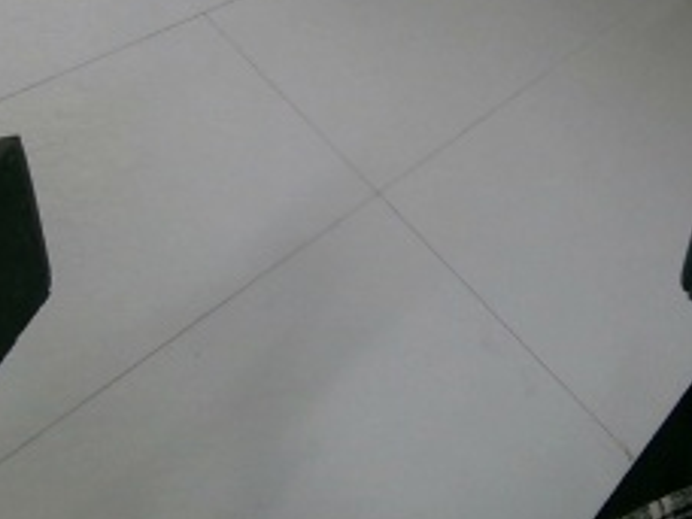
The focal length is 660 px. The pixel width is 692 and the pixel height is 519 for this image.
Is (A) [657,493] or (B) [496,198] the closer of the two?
(A) [657,493]

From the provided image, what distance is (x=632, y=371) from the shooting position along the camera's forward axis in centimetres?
20.8

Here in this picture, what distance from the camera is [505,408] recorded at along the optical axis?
0.191m

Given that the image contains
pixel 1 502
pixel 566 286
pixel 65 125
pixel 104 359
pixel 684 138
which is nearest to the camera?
pixel 1 502

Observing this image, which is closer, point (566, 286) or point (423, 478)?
point (423, 478)

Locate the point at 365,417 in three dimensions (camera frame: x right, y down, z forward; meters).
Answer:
(0.005, 0.042, 0.179)

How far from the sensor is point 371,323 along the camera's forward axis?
0.192 m

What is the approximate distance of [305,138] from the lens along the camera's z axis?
0.711ft

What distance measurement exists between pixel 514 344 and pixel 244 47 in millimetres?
135

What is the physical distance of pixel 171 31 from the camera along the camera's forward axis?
0.732ft

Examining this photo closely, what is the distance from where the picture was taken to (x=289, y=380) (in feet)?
0.585

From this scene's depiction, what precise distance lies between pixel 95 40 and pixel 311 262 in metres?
0.105

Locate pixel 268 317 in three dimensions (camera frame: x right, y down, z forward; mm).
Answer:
(-22, 16, 185)

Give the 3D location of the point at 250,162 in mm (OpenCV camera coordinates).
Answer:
(-31, -31, 207)

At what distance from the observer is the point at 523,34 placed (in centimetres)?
26.9

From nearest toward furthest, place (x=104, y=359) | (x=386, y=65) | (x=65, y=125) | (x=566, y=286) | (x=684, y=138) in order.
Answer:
(x=104, y=359)
(x=65, y=125)
(x=566, y=286)
(x=386, y=65)
(x=684, y=138)

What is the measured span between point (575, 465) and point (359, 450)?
6.2 cm

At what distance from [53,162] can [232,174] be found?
0.053m

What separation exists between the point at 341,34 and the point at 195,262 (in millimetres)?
110

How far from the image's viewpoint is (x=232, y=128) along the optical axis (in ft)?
0.692

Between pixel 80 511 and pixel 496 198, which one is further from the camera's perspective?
pixel 496 198

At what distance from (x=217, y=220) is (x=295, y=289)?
3.2 centimetres

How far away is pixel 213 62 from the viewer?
0.222m
